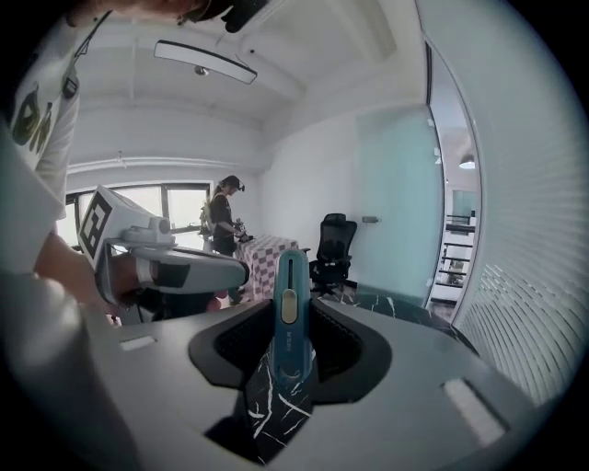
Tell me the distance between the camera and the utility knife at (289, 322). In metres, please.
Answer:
0.09 metres.
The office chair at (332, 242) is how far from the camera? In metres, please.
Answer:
1.84 metres.
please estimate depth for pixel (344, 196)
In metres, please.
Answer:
1.76 metres.
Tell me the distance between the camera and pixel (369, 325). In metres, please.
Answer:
0.06 metres.
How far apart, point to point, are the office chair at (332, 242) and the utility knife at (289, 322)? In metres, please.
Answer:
1.83 metres.
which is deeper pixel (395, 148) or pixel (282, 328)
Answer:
Pixel (395, 148).
